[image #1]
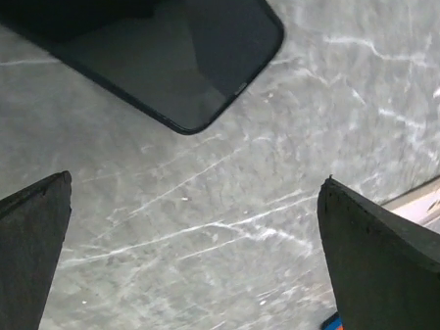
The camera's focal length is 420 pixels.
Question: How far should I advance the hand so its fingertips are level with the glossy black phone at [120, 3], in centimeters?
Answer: about 6.0 centimeters

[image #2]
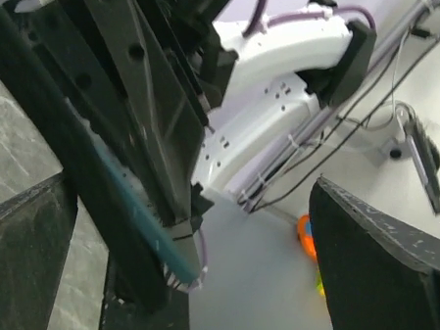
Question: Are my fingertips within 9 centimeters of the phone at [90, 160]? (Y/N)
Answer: Y

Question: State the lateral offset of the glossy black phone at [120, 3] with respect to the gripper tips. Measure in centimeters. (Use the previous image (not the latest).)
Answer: 2.9 centimeters left

